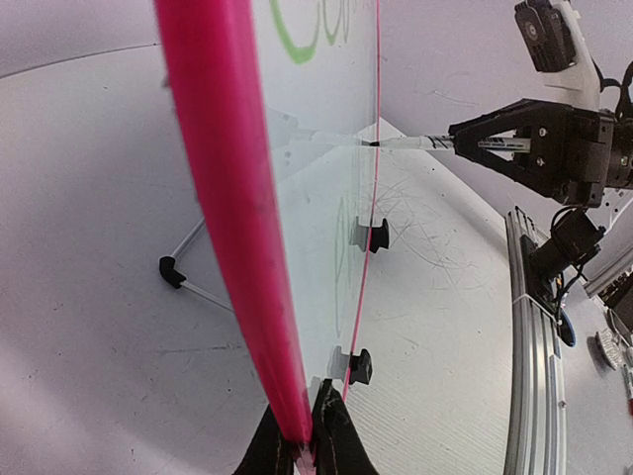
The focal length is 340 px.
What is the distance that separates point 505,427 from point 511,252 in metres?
0.361

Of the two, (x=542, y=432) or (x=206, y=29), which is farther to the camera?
(x=542, y=432)

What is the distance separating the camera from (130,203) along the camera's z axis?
0.833ft

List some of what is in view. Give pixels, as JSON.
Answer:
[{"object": "wire stand leg", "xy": [183, 277]}]

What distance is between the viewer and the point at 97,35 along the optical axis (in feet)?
1.285

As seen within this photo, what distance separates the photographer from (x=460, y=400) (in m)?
0.272

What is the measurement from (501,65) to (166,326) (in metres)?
0.708

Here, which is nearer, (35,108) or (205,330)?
(205,330)

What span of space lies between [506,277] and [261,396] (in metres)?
0.448

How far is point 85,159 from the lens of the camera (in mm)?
258

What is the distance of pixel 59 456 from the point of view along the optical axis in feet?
0.392

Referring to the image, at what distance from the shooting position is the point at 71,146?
259 mm

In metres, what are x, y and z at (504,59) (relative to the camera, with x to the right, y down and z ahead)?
(0.392, -0.341, 0.532)

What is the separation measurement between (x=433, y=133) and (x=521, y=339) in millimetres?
471

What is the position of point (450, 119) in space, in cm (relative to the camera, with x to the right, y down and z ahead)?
(30.3, -23.9, 64.7)

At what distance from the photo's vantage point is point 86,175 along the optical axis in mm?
249

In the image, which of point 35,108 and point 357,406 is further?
point 35,108

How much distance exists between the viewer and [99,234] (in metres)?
0.222
